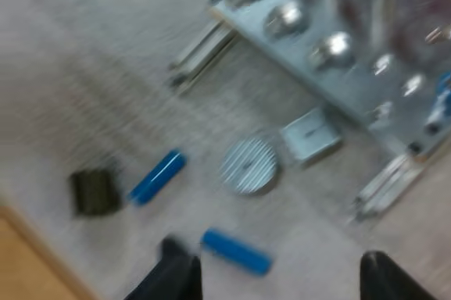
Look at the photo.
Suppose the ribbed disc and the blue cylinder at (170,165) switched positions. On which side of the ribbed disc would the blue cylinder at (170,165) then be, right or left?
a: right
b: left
a
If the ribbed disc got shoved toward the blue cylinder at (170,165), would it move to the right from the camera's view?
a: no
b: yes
a
